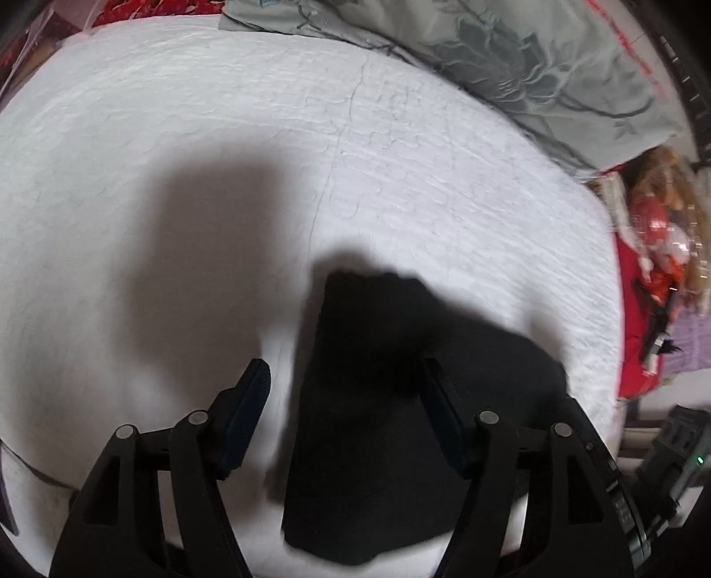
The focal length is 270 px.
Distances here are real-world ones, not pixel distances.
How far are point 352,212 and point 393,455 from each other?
141 mm

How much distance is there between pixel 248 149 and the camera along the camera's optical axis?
155 mm

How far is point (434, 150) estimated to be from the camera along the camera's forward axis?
201 millimetres

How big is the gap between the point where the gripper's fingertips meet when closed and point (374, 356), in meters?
0.02

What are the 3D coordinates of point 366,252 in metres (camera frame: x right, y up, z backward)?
(0.014, 0.024, -0.163)

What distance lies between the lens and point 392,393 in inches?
5.01

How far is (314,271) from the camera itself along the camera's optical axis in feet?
0.50

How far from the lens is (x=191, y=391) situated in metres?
0.12

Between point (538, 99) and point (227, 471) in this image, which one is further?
point (538, 99)

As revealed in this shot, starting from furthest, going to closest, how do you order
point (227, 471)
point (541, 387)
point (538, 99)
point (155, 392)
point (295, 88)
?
1. point (538, 99)
2. point (295, 88)
3. point (541, 387)
4. point (155, 392)
5. point (227, 471)

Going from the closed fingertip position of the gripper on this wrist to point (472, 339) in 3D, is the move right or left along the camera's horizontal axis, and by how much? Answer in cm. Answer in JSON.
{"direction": "right", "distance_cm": 7.3}

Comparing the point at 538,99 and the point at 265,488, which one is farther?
the point at 538,99

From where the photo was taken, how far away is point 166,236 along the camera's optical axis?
0.13 metres

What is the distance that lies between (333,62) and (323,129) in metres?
0.11

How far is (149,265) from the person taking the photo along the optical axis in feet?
0.41

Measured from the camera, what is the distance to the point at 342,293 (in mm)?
147

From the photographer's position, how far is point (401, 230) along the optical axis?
0.17m

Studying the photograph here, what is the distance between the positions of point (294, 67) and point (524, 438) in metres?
0.30

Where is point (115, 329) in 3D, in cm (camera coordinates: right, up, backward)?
(-12.9, -2.1, -11.4)

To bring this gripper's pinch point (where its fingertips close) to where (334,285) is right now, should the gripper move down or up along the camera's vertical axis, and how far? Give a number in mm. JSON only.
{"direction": "up", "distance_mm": 38}

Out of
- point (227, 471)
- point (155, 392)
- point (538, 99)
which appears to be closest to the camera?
point (227, 471)

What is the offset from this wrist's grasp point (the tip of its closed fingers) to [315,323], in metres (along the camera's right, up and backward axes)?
(-0.015, 0.018, -0.016)

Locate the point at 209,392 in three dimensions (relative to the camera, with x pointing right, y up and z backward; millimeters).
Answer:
(-70, -53, -125)

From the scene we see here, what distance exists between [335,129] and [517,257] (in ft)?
0.61

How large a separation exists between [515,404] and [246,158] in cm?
23.4

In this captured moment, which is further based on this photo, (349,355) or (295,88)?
(295,88)

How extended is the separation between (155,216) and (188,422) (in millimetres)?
124
